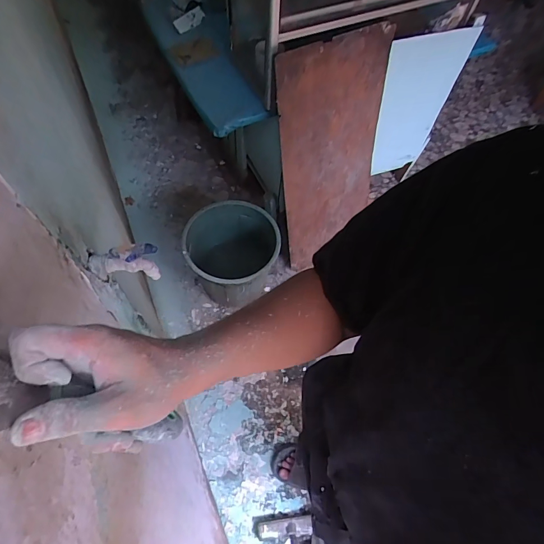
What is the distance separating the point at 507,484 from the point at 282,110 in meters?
1.101

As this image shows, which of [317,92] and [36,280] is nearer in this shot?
[36,280]

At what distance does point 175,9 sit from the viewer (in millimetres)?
1412

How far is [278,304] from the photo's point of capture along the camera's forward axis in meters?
0.379

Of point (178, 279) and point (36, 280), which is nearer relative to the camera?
point (36, 280)

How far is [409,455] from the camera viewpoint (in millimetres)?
279

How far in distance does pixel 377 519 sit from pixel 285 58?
1.047 metres

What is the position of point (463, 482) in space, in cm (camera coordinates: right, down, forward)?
(11.7, 12.8, 22.9)

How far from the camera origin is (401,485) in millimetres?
300

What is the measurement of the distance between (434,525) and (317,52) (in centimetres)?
110.5

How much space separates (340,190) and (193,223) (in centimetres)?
59.6

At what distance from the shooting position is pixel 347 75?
1.147 m

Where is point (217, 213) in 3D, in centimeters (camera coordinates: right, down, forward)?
(-21.0, -22.3, 144.3)

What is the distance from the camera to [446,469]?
0.241 metres

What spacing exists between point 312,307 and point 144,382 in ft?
0.645

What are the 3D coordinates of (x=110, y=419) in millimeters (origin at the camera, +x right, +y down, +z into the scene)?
(-98, 89, 226)

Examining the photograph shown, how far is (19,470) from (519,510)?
0.294 m

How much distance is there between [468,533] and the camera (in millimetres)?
227

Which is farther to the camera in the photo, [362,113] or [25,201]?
[362,113]

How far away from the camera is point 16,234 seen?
1.244 ft

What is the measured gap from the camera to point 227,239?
1.584m

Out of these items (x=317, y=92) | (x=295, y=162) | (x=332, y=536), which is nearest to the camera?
(x=332, y=536)

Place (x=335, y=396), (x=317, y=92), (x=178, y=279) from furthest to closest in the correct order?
(x=178, y=279)
(x=317, y=92)
(x=335, y=396)
